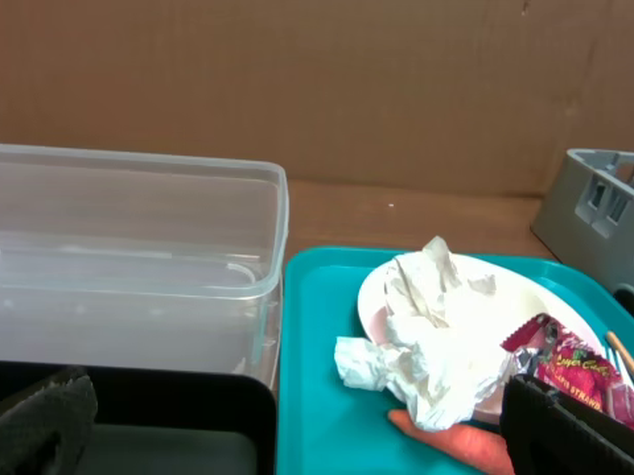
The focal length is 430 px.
Is the red snack wrapper in the direction the gripper goes when it moves right in the camera image?
Answer:
yes
With the camera held level facing south, which way from centre lies the red snack wrapper, east or west?
Answer:
west
